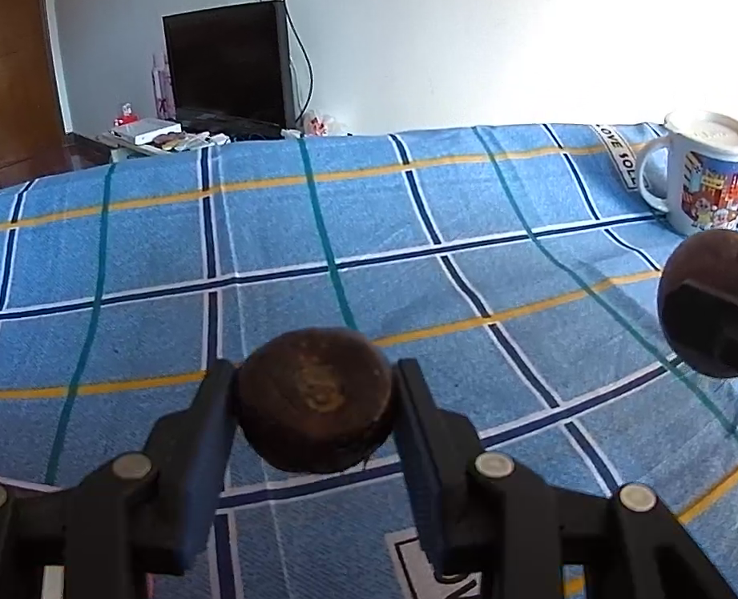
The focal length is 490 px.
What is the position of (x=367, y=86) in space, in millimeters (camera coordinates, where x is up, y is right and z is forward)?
(669, 5, 1448)

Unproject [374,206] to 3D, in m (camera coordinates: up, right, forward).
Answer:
(0.068, 0.004, 0.354)

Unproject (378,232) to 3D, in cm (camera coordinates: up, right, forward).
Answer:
(4.7, 0.7, 34.1)

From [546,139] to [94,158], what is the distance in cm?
362.5

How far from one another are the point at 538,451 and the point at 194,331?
0.193 m

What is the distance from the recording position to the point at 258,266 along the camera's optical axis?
1.024ft

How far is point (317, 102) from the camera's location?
5.268ft

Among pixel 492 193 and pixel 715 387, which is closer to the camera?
pixel 715 387

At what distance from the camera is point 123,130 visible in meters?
1.937

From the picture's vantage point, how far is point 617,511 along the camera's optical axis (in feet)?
0.230

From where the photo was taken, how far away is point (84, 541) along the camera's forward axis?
0.057 metres

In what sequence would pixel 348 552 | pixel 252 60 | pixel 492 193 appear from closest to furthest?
pixel 348 552, pixel 492 193, pixel 252 60

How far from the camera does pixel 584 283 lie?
30.4cm

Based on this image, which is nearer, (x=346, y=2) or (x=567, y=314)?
(x=567, y=314)

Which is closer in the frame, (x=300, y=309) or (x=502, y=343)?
(x=502, y=343)

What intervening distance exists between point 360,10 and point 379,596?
5.028 ft

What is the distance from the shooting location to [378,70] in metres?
1.391

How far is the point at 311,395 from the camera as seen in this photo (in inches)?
4.11

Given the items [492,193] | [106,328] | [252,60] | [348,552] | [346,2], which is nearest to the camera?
[348,552]

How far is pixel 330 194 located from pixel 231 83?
150.4cm

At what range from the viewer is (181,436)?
0.087 m

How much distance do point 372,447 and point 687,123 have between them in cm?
40.9

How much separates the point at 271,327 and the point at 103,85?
11.162 feet
